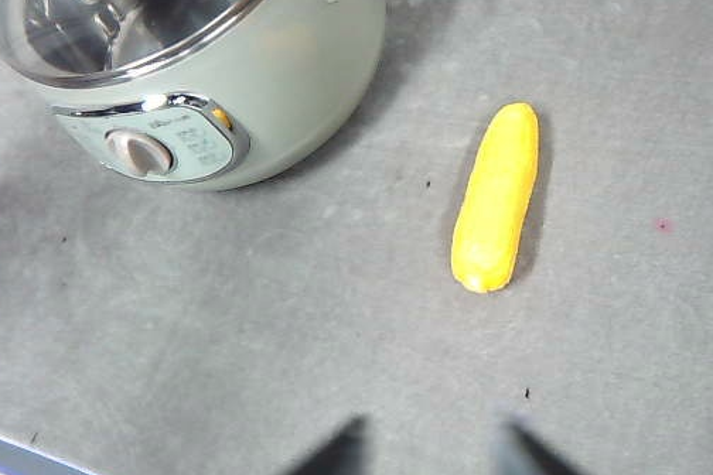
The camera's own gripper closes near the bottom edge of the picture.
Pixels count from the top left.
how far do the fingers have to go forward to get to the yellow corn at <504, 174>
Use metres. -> 0.299
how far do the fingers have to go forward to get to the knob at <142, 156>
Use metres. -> 0.303
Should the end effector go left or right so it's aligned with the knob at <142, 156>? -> left
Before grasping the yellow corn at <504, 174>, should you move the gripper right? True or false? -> True
